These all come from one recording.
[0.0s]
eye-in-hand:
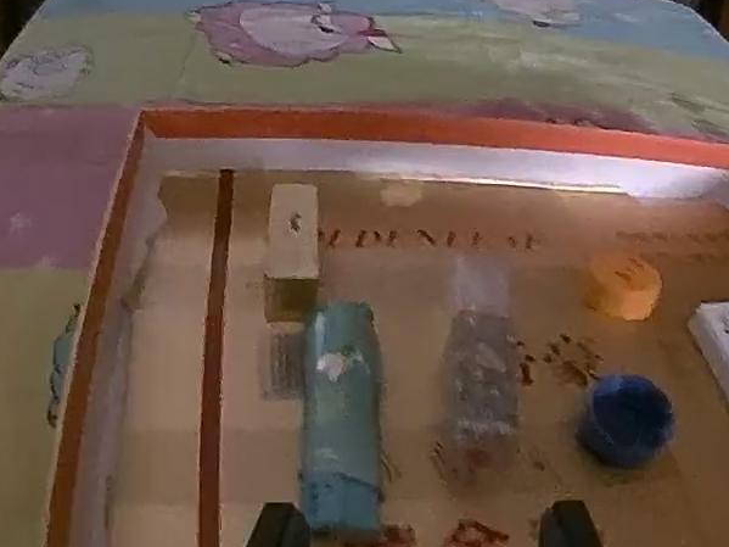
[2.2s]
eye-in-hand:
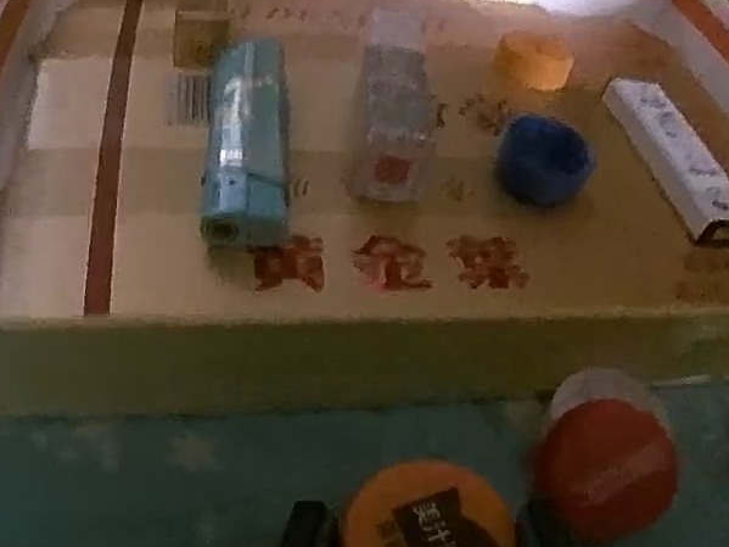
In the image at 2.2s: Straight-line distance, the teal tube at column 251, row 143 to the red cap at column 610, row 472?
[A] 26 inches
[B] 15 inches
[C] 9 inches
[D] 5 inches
[D]

